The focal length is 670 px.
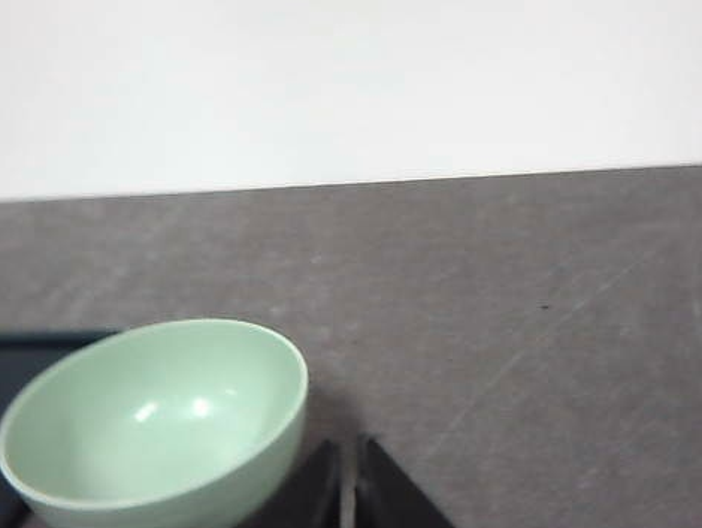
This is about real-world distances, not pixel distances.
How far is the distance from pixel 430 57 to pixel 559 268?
276mm

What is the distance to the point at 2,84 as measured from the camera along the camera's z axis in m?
0.725

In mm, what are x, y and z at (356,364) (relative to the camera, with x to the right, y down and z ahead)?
(3, 62, 414)

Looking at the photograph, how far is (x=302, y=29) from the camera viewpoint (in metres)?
0.674

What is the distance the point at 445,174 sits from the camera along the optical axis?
722 millimetres

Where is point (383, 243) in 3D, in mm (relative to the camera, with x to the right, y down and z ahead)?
(28, -18, 581)

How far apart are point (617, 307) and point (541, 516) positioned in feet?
0.658

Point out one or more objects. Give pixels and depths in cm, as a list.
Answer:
- green bowl [153, 431]: 36.1 cm

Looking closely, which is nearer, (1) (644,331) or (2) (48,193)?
(1) (644,331)

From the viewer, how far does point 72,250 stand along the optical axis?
62.3 cm

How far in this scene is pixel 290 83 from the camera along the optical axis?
69.7 centimetres

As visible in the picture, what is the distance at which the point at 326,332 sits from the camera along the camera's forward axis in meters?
0.451

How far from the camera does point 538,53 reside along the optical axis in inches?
26.18

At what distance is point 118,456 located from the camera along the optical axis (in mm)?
346

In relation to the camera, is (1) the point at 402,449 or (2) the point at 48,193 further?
(2) the point at 48,193

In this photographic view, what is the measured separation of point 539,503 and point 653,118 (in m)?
0.504

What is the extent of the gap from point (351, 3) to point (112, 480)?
49.9 cm

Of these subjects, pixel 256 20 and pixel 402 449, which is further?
pixel 256 20
